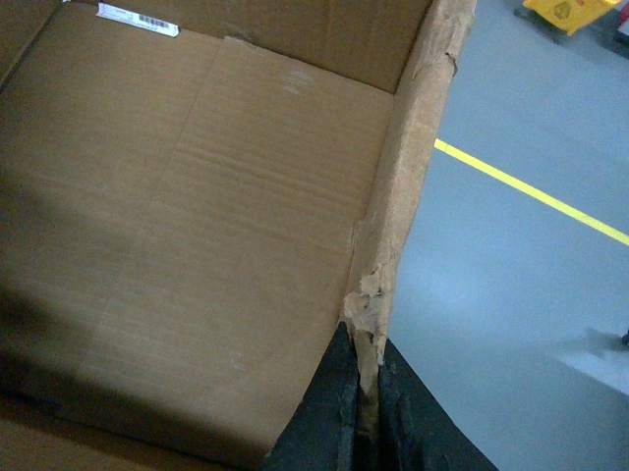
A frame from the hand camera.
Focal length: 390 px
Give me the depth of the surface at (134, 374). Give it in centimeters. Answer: 22.9
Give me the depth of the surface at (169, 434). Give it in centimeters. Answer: 22.3
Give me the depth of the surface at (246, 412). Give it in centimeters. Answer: 23.1
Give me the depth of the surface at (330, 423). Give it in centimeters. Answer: 6.6
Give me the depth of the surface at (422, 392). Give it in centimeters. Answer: 7.4
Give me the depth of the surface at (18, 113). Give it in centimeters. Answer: 27.9
